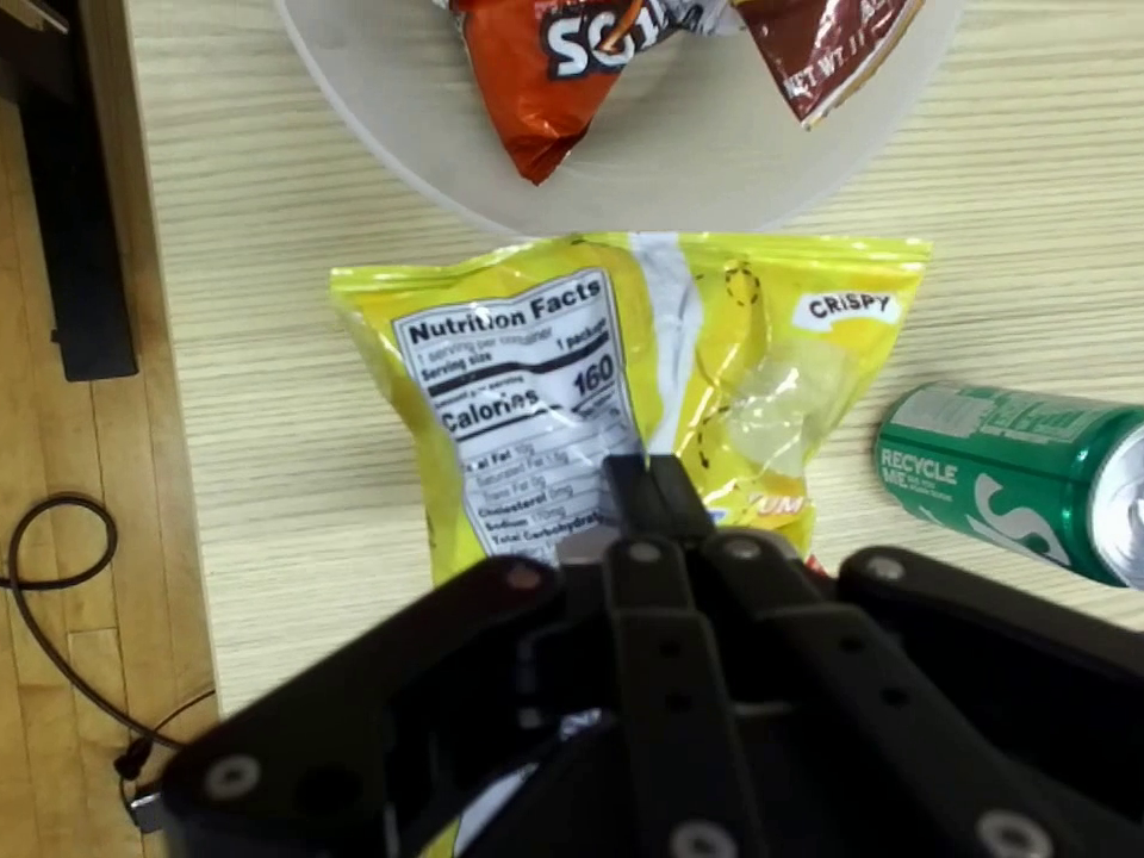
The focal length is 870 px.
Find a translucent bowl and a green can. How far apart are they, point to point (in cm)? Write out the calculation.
Translucent bowl: pixel (645, 197), depth ≈ 30.6 cm
Green can: pixel (1014, 465), depth ≈ 28.8 cm
Gap across the image ≈ 15.1 cm
Depth gap = 30.6 - 28.8 = 1.8 cm
Straight-line distance = √(gap across the image² + depth gap²) = √(15.1² + 1.8²) = 15.2 cm
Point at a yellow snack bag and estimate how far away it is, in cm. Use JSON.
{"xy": [538, 359], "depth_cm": 16.2}
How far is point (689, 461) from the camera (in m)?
0.169
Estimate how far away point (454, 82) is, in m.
0.295
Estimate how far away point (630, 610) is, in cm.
10.7
